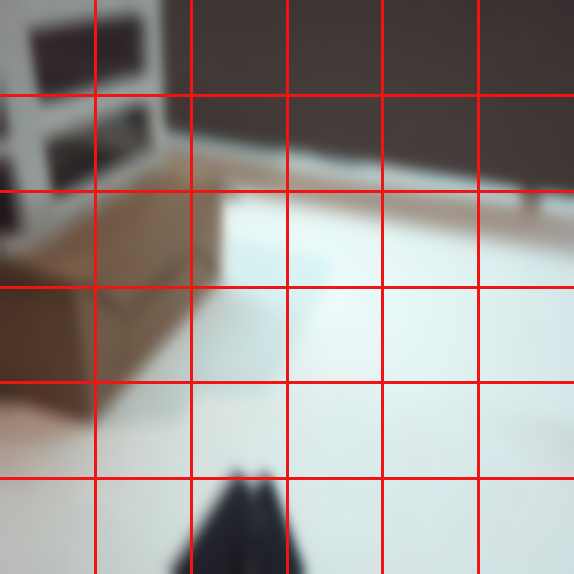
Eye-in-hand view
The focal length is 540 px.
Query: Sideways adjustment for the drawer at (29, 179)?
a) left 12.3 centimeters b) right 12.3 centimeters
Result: a
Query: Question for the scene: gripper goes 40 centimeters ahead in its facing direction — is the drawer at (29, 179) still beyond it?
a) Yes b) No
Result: b
